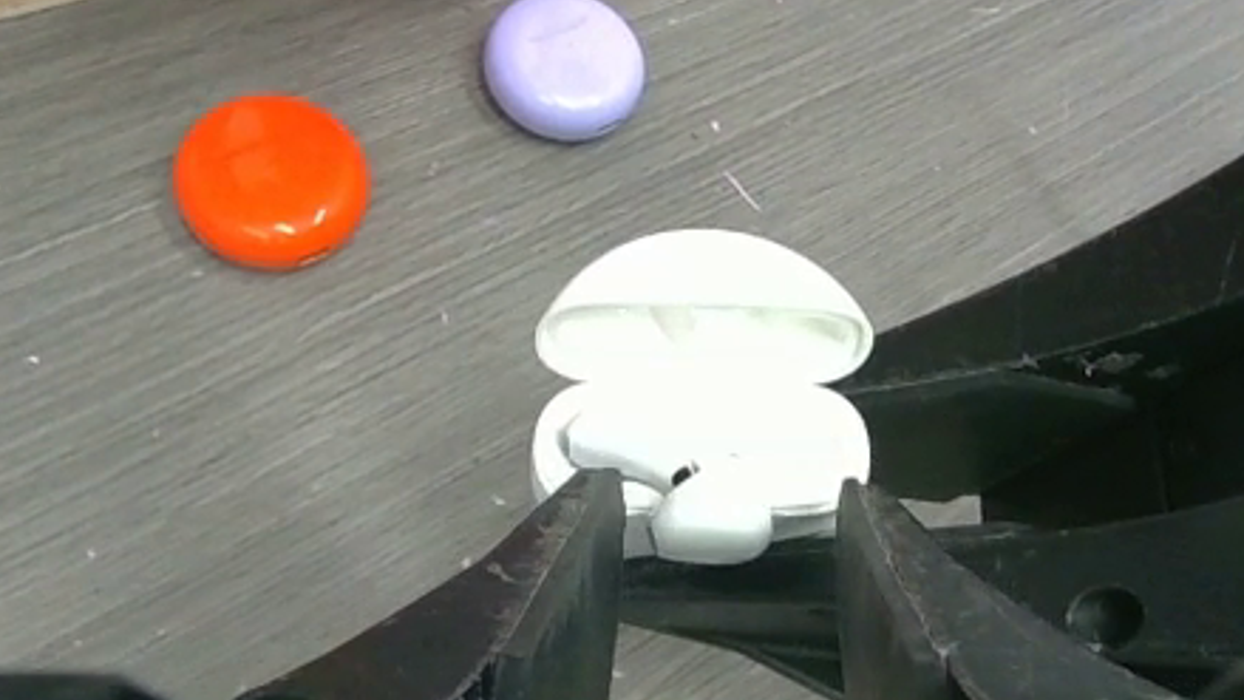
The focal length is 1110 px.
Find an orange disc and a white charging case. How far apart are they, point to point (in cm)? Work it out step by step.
Orange disc: pixel (270, 177), depth ≈ 29.3 cm
White charging case: pixel (718, 332), depth ≈ 15.7 cm
Gap across the image ≈ 13.0 cm
Depth gap = 29.3 − 15.7 = 13.6 cm
Total distance = √(gap across the image² + depth gap²) = √(13.0² + 13.6²) = 18.8 cm
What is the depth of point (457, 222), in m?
0.326
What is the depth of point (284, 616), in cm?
27.5
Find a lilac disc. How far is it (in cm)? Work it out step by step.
Position in the image: (559, 58)
Opposite edges: (485, 65), (644, 65)
Apparent size = 644 − 485 = 159 px
Physical size ≈ 4.8 cm
Distance = focal length × physical size ÷ apparent size = 1110 × 4.8 ÷ 159 = 33.5 cm
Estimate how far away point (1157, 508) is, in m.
0.173
